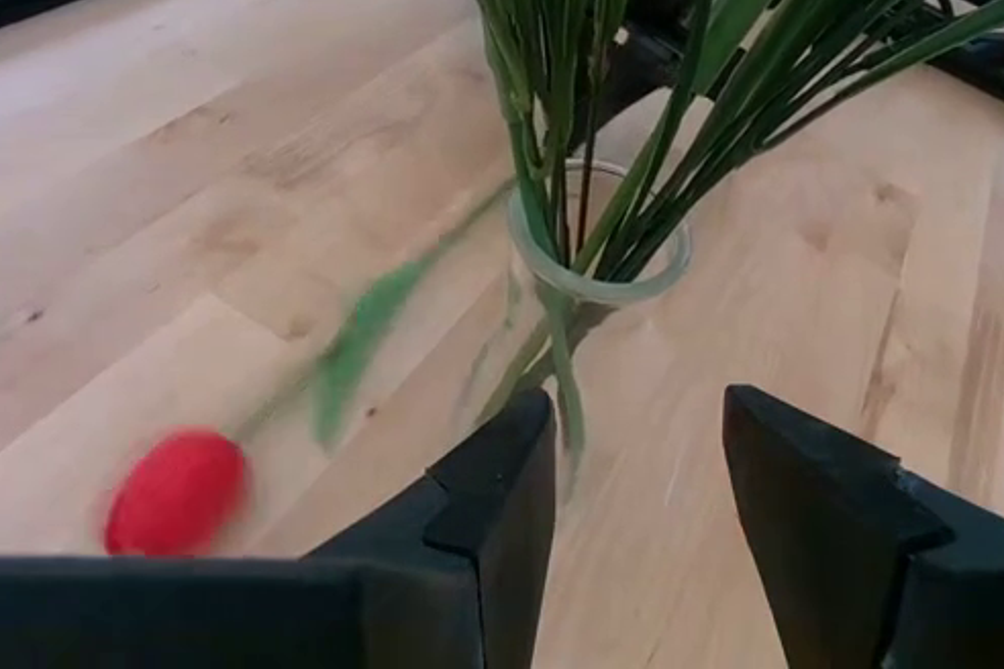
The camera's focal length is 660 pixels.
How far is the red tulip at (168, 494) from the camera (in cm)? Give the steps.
Actual size ~ 3.8 cm
Endpoints: (134, 467), (217, 533)
Size in pixels = sqrt((217 - 134)**2 + (533 - 467)**2) = 106 px
Distance from the camera = focal length * actual size / size in pixels = 660 * 3.8 / 106 = 23.7 cm
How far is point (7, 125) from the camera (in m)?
0.312
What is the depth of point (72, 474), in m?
0.230
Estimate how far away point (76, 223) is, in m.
0.290
